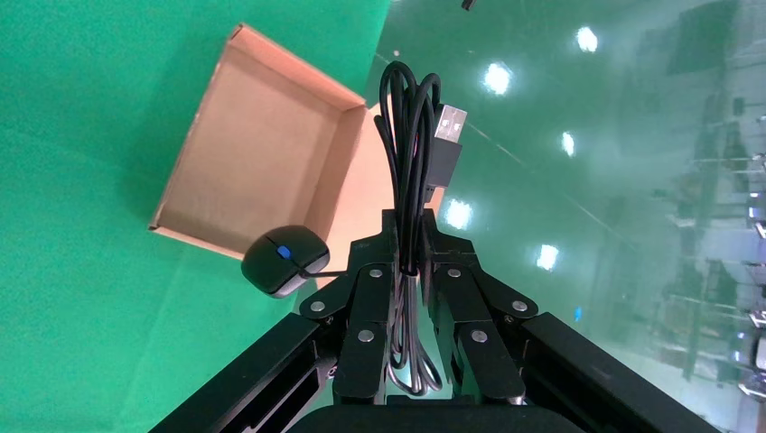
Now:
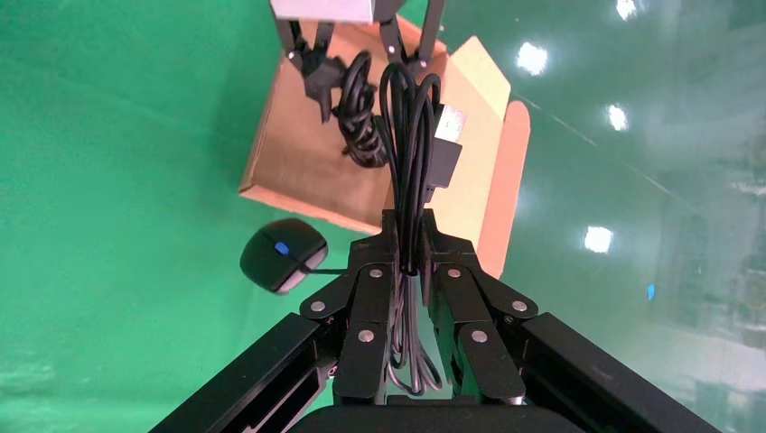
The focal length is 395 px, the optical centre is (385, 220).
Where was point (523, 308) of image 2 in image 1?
on the gripper
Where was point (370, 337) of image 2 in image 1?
on the gripper
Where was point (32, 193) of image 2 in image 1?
out of view
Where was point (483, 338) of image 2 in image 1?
on the gripper
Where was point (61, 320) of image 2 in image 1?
out of view
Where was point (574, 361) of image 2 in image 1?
on the gripper
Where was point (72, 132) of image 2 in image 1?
out of view
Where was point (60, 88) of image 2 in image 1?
out of view
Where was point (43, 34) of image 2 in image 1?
out of view
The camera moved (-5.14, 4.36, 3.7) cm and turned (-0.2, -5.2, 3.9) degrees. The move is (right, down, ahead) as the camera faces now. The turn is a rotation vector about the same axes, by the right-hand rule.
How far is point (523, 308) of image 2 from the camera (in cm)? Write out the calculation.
In image 1: it moves with the camera, so can't triangulate
Depth by eye ≈ 10.1 cm
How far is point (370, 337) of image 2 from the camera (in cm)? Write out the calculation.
In image 1: it moves with the camera, so can't triangulate
Depth by eye ≈ 8.8 cm
